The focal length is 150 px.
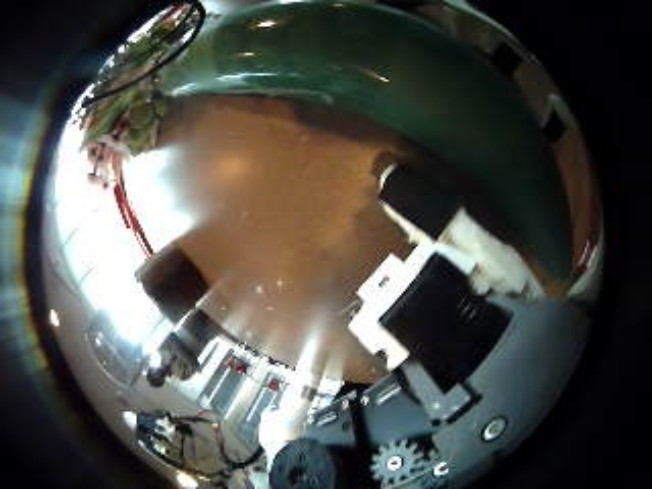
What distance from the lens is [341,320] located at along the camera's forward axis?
125 mm

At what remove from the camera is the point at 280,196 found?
78 mm

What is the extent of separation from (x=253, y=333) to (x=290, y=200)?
318mm

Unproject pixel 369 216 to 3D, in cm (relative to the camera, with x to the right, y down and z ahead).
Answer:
(2.2, -1.1, 6.8)

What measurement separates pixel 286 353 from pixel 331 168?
0.367 meters

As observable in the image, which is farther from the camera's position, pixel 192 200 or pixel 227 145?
pixel 192 200

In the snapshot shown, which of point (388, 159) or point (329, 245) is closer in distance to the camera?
point (388, 159)

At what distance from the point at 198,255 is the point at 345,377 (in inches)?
15.32

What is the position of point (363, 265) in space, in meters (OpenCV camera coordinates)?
(0.024, 0.014, 0.084)

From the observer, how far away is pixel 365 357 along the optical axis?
0.163 meters

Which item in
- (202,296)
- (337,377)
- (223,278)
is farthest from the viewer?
(337,377)

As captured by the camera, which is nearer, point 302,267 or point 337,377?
point 302,267

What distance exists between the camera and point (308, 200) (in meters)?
0.074

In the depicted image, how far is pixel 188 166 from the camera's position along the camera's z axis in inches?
3.45

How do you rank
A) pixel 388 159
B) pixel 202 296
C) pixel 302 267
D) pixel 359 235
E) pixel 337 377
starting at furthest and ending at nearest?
pixel 337 377 → pixel 202 296 → pixel 302 267 → pixel 359 235 → pixel 388 159

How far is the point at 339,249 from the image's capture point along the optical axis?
0.275 feet

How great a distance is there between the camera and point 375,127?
0.047 metres

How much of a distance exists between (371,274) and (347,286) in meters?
0.020

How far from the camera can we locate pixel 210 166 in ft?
0.267

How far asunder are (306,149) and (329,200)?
0.082 ft

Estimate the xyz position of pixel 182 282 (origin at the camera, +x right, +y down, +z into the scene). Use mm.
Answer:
(-210, 63, 178)

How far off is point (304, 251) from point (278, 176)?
4.6cm

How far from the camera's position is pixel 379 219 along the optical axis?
0.067 metres
